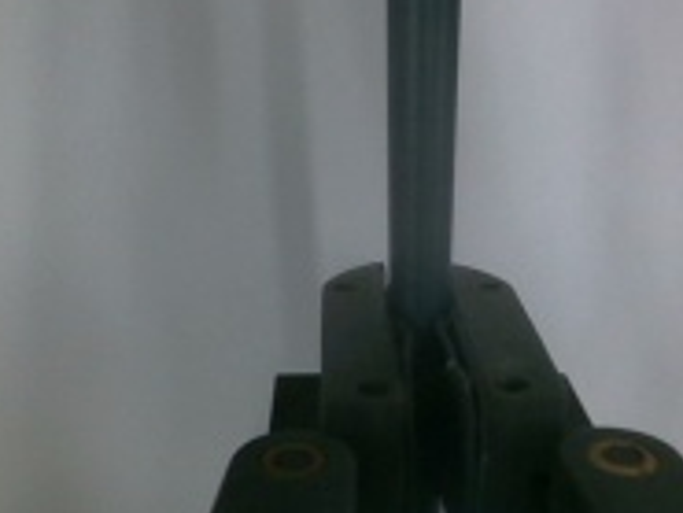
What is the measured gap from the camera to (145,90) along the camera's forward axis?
0.554ft

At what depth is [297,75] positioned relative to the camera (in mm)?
168

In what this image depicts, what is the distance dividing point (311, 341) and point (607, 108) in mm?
76

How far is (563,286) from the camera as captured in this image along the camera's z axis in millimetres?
153

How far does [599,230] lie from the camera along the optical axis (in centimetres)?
15.6

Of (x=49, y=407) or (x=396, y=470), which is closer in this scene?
(x=396, y=470)

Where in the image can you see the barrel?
[422,60]

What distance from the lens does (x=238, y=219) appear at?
160 mm

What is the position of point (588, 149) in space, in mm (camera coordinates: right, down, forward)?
(49, -21, 161)

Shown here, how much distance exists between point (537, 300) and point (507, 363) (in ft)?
0.26

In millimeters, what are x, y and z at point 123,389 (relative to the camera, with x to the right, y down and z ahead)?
(-41, 25, 151)

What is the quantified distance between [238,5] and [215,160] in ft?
0.12

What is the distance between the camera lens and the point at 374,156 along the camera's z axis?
0.533 ft

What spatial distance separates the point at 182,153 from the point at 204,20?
0.102ft

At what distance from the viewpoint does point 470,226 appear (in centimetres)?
15.8

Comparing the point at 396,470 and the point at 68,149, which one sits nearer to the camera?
the point at 396,470

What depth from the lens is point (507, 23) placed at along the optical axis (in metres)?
0.17
